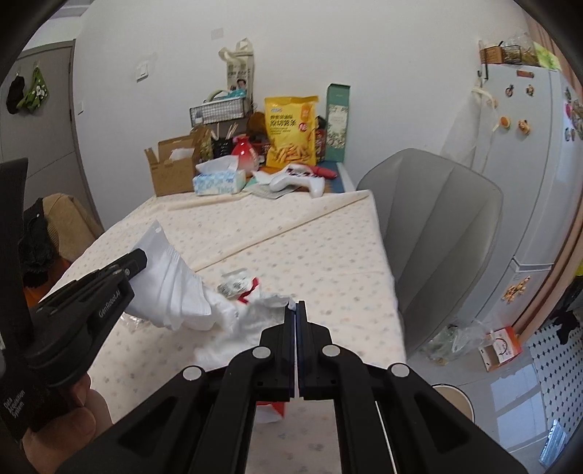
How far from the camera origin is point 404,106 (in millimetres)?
772

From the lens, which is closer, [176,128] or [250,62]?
[250,62]

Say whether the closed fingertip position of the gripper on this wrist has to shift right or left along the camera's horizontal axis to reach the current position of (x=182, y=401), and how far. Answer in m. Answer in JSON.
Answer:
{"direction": "left", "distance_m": 0.034}

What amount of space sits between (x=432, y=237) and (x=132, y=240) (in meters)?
0.762

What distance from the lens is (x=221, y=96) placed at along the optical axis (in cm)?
78.7

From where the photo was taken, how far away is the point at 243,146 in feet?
2.233

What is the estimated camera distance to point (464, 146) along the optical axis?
0.774 m

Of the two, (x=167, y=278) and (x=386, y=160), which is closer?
(x=167, y=278)

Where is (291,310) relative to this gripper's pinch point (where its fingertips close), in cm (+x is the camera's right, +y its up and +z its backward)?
(-0.1, 0.5, 1.4)

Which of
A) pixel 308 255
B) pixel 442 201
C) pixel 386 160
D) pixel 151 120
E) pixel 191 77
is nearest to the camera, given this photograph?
pixel 308 255

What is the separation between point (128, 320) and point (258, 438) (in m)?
0.249

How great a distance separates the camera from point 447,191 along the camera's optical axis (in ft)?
1.589

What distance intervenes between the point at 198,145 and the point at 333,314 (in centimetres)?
62.9

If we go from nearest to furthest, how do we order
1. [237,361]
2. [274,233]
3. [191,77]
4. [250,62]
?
[237,361] < [274,233] < [250,62] < [191,77]

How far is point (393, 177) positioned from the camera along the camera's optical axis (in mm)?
611

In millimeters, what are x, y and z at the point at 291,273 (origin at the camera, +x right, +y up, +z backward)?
(0, -36, -350)

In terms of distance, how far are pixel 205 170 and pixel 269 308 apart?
58.4 centimetres

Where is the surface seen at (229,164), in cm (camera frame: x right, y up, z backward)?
(-17.5, 24.4, -58.8)

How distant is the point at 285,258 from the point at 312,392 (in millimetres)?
317

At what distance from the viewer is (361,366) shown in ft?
0.223

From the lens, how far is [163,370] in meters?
0.209

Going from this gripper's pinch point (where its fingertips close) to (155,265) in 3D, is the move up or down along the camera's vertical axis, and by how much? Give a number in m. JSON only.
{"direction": "up", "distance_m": 0.022}

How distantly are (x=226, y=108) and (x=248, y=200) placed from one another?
0.521m

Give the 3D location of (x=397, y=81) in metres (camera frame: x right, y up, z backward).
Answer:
(0.478, 0.756, -0.708)

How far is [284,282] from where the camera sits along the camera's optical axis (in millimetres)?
335

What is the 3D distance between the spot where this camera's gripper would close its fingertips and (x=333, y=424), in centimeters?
14.6
